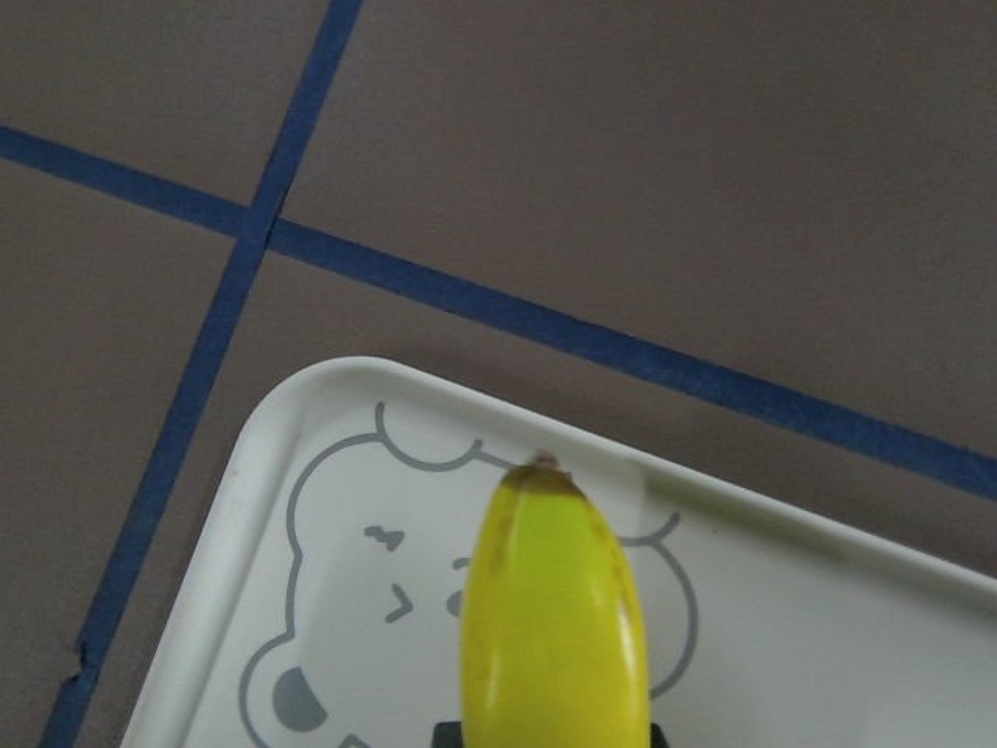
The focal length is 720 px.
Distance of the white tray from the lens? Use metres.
0.20 m.
